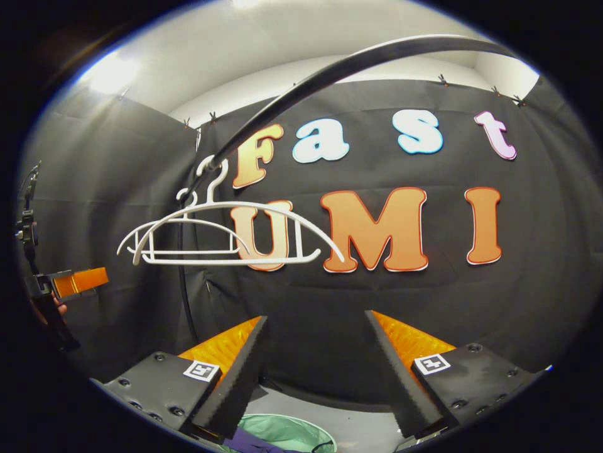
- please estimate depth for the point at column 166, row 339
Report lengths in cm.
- ~70.4cm
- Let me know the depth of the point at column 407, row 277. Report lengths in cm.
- ~59.9cm
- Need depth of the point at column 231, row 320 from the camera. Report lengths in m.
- ~0.896m
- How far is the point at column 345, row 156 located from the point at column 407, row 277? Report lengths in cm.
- ~52.4cm
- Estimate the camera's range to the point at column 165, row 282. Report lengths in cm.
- ~78.8cm
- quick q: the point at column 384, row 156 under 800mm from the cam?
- yes
